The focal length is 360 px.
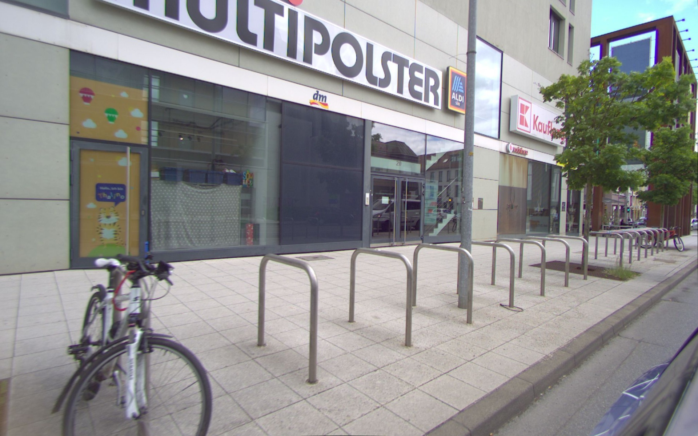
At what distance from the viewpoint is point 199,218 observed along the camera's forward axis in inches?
320

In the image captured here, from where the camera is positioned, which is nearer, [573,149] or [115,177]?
[115,177]

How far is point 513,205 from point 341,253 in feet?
35.1

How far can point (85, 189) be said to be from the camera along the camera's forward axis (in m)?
6.29

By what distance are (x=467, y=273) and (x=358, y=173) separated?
14.2 ft

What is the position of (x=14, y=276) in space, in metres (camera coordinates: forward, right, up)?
(5.65, -5.16, -0.94)

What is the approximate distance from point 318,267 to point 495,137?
11343 millimetres

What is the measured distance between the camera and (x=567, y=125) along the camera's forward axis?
8734mm

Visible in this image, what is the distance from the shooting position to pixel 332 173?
985 centimetres

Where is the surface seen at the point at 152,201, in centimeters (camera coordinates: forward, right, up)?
(731, -390, 25)

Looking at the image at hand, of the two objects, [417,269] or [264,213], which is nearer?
[417,269]

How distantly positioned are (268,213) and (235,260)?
1590 mm

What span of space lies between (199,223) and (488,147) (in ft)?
38.9

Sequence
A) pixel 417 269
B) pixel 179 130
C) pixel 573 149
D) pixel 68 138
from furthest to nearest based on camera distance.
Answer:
pixel 179 130 > pixel 573 149 > pixel 417 269 > pixel 68 138

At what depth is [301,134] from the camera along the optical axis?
918 centimetres

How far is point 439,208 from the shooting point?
41066 mm

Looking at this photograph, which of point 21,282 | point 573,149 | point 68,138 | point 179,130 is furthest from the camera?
point 179,130

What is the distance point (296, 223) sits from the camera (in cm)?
915

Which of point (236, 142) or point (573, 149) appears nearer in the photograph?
point (573, 149)

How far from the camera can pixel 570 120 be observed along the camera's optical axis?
874 cm

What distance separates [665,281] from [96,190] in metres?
11.3

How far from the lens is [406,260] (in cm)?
878

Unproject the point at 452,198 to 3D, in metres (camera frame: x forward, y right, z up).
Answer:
(18.01, 5.38, 0.71)
